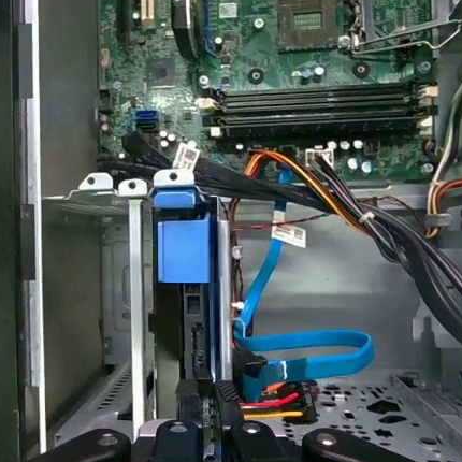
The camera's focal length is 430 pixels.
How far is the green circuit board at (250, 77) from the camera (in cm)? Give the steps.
Physical size ≈ 24.6 cm
Edge pixels: (100, 77), (433, 77)
Size in pixels = 433 − 100 = 333 px
Depth = focal length × physical size / size in pixels = 430 × 24.6 / 333 = 31.8 cm
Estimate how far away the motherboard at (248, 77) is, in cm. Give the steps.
Physical size ≈ 24.6 cm
Edge pixels: (100, 77), (433, 77)
Size in pixels = 433 − 100 = 333 px
Depth = focal length × physical size / size in pixels = 430 × 24.6 / 333 = 31.8 cm
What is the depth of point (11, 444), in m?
0.17
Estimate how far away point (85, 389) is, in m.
0.28
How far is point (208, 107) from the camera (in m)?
0.30
